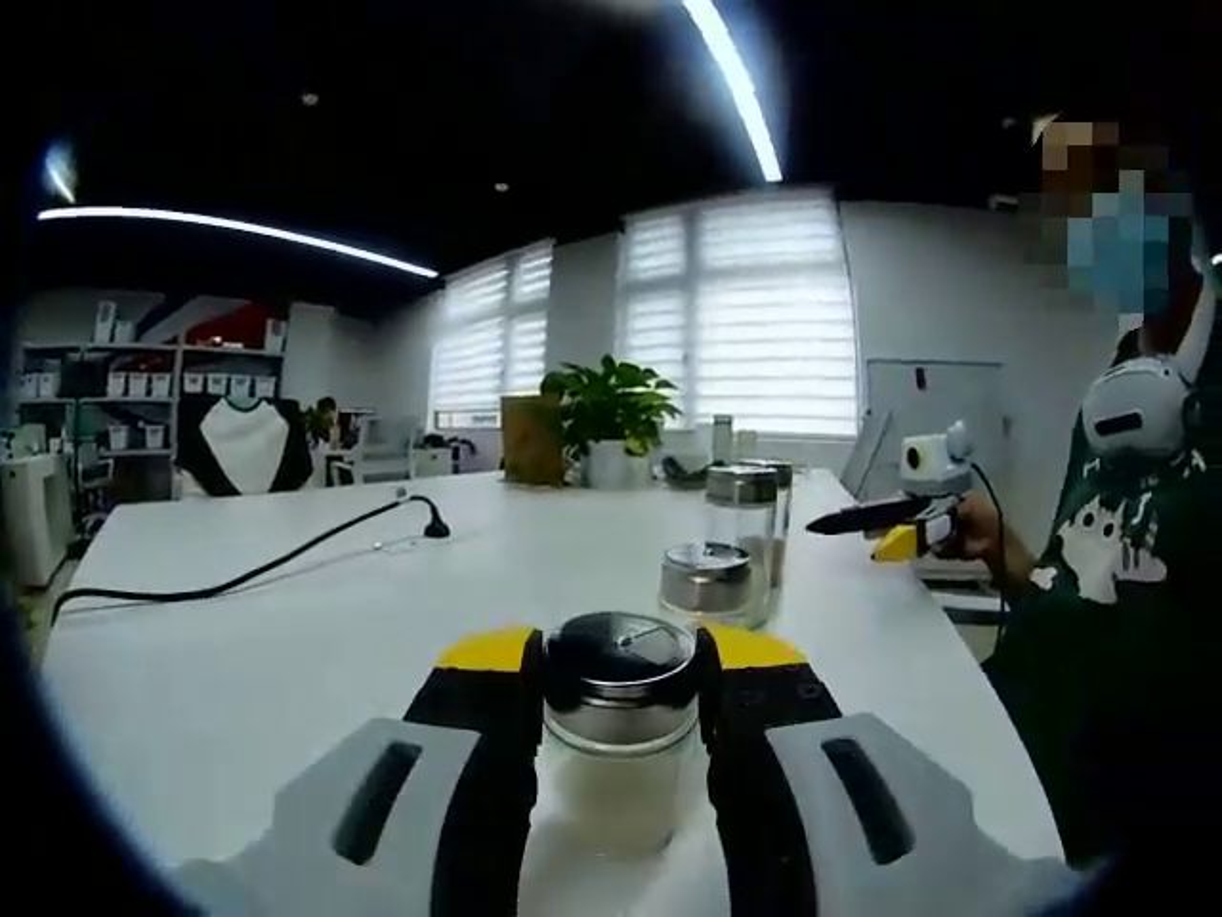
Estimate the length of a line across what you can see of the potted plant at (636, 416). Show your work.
True size ≈ 33.5 cm
Opposite edges: (562, 431), (678, 409)
Size in the image = √((678 - 562)² + (431 - 409)²) = 118 px
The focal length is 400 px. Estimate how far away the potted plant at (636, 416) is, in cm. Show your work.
Depth = focal length × true size / size in the image = 400 × 33.5 / 118 = 113.6 cm
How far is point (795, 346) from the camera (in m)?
2.25
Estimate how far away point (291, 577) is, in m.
0.28
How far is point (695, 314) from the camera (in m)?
2.55
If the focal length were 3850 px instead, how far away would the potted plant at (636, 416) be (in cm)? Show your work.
Depth = focal length × true size / size in the image = 3850 × 33.5 / 118 = 1093.0 cm
